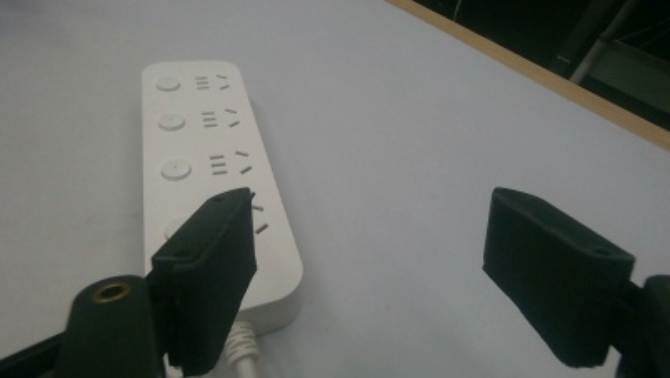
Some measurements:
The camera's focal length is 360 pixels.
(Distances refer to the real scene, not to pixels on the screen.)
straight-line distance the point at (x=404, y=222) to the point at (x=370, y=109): 12.8 cm.
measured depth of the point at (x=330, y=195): 24.6 cm.
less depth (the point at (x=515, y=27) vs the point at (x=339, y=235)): The point at (x=339, y=235).
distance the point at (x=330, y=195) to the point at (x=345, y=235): 3.3 cm.
